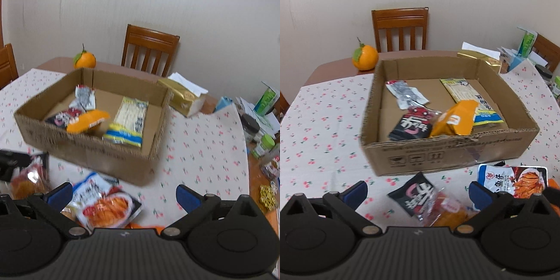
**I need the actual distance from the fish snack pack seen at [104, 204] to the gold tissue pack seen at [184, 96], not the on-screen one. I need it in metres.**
0.348 m.

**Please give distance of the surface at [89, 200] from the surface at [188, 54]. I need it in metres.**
1.241 m.

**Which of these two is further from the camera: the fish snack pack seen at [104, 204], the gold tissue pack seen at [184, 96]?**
The gold tissue pack.

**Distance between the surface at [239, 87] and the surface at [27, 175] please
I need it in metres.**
1.473 m.

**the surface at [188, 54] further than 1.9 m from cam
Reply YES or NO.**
NO.

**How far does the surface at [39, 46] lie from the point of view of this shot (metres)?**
1.211 m.

